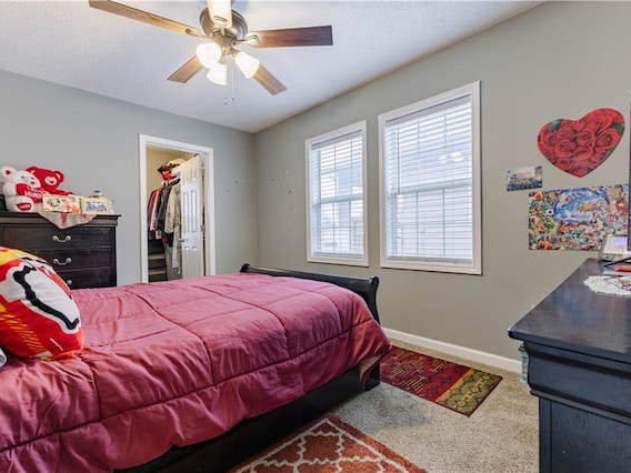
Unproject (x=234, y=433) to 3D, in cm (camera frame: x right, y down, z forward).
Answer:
(-33, 81, 129)

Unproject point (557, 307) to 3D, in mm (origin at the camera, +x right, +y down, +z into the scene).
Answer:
(649, 189, 831)

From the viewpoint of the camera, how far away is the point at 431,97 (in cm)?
259

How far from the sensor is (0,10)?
202 cm

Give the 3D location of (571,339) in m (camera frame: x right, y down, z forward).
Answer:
(0.49, 0.20, 0.59)

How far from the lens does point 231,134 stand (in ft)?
13.8

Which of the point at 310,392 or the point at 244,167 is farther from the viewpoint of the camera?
the point at 244,167

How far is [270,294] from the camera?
1.75 m

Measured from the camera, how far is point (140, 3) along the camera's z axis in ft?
6.49

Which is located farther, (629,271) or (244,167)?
(244,167)

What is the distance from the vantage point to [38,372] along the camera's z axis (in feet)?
2.86

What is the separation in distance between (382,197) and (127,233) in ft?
8.74

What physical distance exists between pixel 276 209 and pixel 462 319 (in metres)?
2.59

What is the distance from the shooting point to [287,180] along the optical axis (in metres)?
3.97

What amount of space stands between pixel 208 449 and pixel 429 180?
239 cm

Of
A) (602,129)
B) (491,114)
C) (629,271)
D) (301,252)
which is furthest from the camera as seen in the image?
(301,252)

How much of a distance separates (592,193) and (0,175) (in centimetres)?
440

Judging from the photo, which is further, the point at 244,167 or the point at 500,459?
the point at 244,167

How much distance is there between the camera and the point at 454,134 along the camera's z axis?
2493 mm

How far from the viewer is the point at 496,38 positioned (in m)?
2.25

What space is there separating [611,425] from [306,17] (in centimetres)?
247

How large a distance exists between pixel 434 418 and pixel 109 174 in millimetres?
3537

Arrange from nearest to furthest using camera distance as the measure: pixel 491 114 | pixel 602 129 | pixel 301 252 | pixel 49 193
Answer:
pixel 602 129 → pixel 491 114 → pixel 49 193 → pixel 301 252
